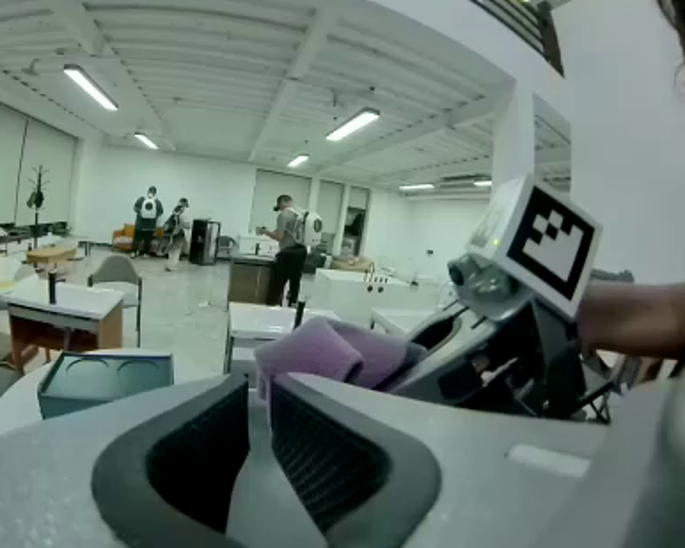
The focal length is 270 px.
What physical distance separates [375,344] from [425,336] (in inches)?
2.44

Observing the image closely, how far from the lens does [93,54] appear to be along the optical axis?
1.238m

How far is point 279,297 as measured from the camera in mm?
3540

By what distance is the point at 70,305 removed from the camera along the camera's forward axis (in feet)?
2.966

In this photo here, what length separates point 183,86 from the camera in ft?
8.146

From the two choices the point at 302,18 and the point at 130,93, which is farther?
the point at 130,93

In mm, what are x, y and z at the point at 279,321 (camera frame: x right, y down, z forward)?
(-347, 278, 1490)

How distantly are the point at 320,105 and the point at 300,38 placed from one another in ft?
4.615

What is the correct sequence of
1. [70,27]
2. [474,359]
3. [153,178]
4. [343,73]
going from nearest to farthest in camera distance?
[474,359] → [70,27] → [343,73] → [153,178]

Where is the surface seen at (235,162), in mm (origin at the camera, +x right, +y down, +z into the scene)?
(-1955, -2130, 4489)

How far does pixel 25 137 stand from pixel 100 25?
3.072 meters

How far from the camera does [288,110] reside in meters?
3.355

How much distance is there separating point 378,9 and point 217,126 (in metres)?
3.687

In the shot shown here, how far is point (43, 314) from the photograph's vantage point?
0.819 meters

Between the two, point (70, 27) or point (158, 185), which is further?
point (158, 185)

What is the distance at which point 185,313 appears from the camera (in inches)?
114.83

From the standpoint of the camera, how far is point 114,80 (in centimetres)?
199.7

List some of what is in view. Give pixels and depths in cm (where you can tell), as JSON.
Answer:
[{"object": "box", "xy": [105, 383], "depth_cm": 34.4}, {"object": "hall", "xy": [162, 217]}]
